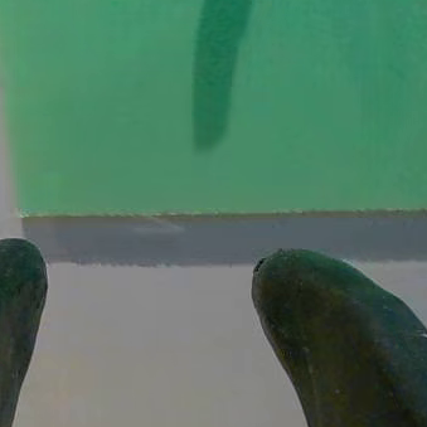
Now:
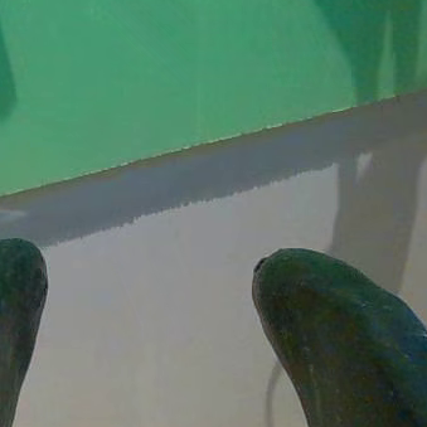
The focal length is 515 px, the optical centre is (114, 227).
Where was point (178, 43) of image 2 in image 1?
[389, 111]
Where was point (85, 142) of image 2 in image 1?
[270, 183]
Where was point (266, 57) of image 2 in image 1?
out of view
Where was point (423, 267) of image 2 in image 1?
out of view
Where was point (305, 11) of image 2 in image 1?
out of view
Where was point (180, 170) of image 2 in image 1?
[345, 229]
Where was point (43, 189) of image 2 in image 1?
[214, 216]
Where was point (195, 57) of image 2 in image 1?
[401, 127]
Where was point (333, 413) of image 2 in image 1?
on the gripper
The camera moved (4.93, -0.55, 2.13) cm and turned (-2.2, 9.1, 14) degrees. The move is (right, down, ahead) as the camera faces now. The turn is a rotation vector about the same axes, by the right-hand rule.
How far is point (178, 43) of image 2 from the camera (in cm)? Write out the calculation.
Match in image 1: (389, 111)
Lens distortion: small
Corrected for the turn = (389, 111) rotated by (2.2, -9.1, -14) degrees = (259, 48)
Shift in x = 259 - 178 = 81 px
Pixels from centre = 259 - 114 = 145 px
Depth = (focal length * move right - pixels from centre * move ahead) / shift = (515 * 4.93 - 145 * 2.13) / 81 = (2538.95 - 308.85) / 81 = 2230.1 / 81 = 27.5 cm
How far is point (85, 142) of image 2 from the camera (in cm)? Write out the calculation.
Match in image 1: (270, 183)
Lens distortion: small
Corrected for the turn = (270, 183) rotated by (2.2, -9.1, -14) degrees = (168, 139)
Shift in x = 168 - 85 = 83 px
Pixels from centre = 168 - 114 = 54 px
Depth = (focal length * move right - pixels from centre * move ahead) / shift = (515 * 4.93 - 54 * 2.13) / 83 = (2538.95 - 115.02) / 83 = 2423.93 / 83 = 29.2 cm
